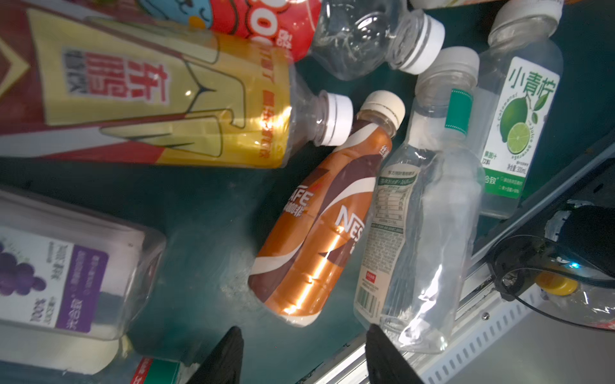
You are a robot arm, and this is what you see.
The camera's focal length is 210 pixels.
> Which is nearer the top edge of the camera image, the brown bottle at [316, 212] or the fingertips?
the brown bottle at [316, 212]
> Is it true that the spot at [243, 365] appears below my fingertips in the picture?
yes
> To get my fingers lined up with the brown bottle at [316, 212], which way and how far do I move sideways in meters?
0.008 m to the right
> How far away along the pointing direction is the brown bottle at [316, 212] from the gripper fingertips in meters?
0.067 m
